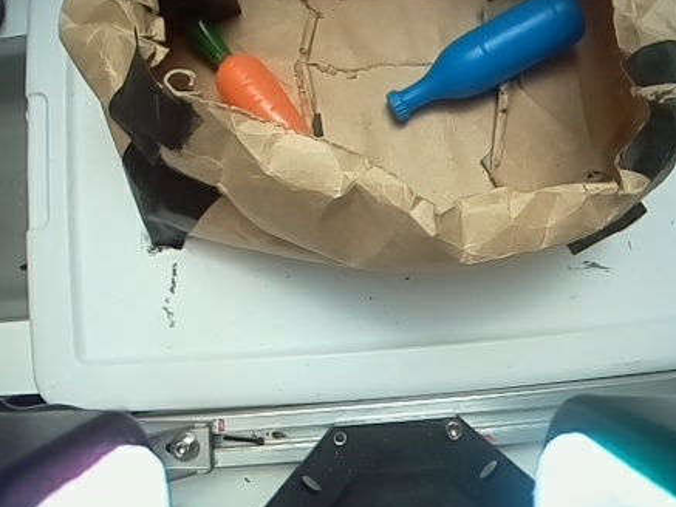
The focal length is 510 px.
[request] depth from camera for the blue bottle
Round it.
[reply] 26 centimetres
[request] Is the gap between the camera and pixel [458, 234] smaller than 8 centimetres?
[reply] No
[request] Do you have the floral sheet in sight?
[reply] No
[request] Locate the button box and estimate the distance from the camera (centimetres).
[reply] Not visible
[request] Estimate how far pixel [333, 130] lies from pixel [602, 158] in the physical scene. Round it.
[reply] 15 centimetres
